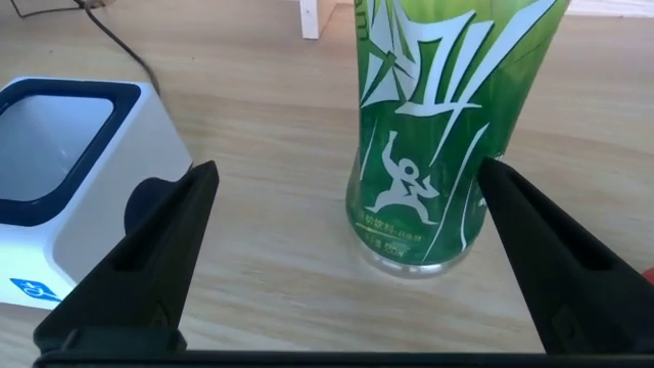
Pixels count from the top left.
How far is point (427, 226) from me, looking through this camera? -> 0.148 meters
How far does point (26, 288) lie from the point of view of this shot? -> 0.151 meters
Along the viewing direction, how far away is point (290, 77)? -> 0.308 meters
